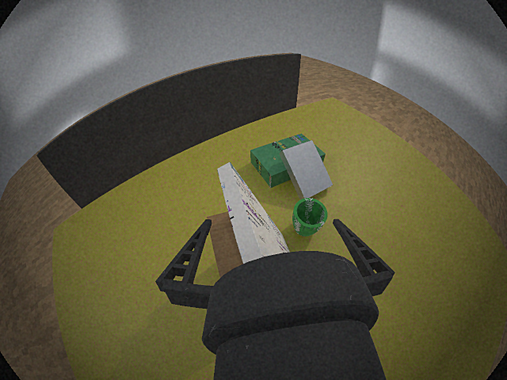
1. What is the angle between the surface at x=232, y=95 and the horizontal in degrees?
90
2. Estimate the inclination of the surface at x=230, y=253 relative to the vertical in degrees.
90
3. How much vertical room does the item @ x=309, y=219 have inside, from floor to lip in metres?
0.04
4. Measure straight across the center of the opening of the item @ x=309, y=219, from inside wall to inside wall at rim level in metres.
0.04
